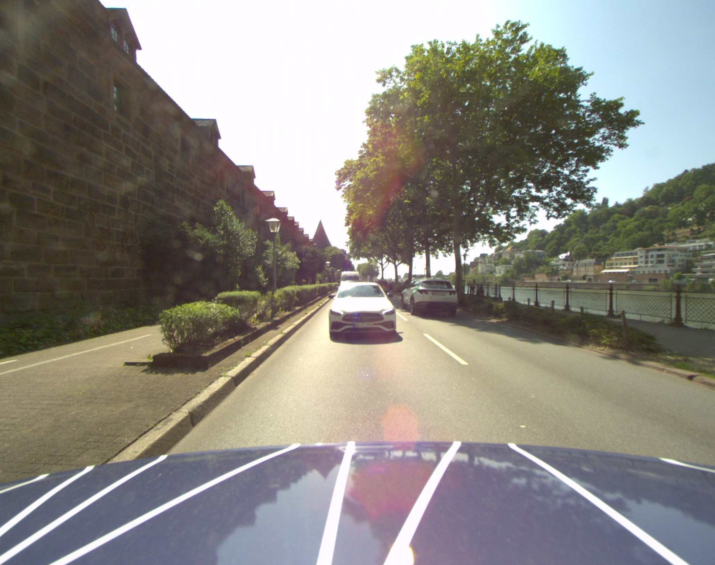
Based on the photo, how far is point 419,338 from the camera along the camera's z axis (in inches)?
345

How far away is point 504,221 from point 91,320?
3280 cm

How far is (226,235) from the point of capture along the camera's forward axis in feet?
48.2

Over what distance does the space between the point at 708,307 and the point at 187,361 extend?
13.3 meters

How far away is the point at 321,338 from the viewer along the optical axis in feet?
28.8

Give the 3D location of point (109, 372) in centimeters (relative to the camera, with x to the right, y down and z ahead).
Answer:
(-393, 143, 487)

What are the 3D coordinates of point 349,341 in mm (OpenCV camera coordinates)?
(-203, 1568, 8215)

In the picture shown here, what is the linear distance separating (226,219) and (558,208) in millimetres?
21837

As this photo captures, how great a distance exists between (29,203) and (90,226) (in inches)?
69.2

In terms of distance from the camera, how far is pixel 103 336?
7.63 meters

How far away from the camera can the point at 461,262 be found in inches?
944

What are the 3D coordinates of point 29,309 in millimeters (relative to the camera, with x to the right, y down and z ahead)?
(-7805, 635, 7282)

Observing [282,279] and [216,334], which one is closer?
[216,334]

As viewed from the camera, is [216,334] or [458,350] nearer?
[216,334]

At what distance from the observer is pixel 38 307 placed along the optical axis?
755cm

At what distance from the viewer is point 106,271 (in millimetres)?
9705

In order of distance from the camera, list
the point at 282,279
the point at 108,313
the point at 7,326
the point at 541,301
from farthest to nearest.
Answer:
the point at 282,279
the point at 541,301
the point at 108,313
the point at 7,326

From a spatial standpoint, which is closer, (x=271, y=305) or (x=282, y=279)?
(x=271, y=305)

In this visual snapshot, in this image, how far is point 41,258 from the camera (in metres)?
7.62

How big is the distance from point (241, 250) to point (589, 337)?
14406 mm

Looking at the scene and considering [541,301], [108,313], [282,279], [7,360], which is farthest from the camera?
[282,279]

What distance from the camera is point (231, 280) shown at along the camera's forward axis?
15456 mm

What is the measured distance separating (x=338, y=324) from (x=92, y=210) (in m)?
8.02
